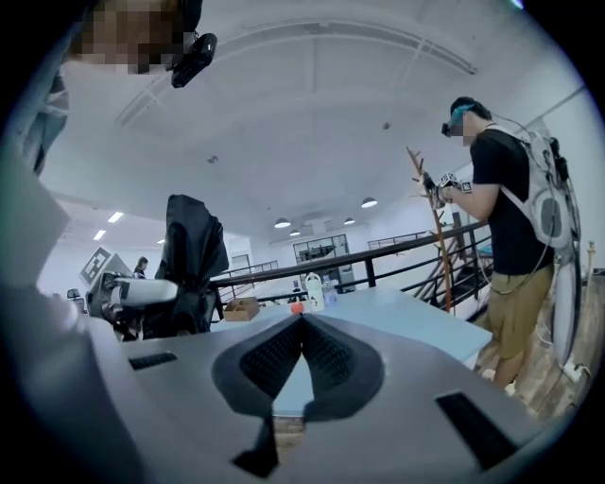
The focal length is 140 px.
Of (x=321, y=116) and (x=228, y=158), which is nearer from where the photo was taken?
(x=321, y=116)

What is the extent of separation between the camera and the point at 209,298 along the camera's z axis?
3.333 ft

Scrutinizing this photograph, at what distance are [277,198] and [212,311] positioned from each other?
4689 millimetres

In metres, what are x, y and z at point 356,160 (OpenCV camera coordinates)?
(1.617, -2.497, 3.855)

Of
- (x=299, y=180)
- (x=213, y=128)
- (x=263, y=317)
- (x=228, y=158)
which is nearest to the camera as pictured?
(x=263, y=317)

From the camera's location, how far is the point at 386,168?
13.555 feet

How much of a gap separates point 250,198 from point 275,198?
949 millimetres

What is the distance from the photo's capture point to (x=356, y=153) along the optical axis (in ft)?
11.741

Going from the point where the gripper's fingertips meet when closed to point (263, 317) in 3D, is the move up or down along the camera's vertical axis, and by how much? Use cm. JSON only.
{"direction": "down", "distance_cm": 42.8}

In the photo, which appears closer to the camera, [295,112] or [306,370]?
[306,370]

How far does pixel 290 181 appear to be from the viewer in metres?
4.352

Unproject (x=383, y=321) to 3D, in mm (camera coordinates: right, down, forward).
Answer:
(341, 345, 518)

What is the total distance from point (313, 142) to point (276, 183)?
1799mm

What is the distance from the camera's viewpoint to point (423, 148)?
2599 millimetres

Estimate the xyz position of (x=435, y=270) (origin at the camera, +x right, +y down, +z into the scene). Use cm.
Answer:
(273.6, 60.7, 230.9)

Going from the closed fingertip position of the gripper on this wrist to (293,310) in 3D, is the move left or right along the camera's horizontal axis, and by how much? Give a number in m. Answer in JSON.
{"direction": "left", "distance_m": 0.053}

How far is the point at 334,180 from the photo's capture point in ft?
15.509

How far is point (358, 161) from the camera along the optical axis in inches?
153.96

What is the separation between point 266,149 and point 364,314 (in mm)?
3595

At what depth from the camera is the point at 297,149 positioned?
3158 millimetres

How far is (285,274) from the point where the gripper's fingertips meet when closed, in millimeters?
1043

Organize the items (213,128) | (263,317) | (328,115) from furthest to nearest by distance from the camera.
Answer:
(328,115)
(213,128)
(263,317)

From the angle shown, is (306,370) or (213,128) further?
(213,128)

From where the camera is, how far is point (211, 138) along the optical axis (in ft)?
6.890

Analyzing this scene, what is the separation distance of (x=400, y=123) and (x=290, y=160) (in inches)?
117.33

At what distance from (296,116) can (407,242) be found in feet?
9.423

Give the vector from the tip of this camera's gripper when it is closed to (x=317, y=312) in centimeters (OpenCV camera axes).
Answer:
(8.2, 35.3, 65.7)
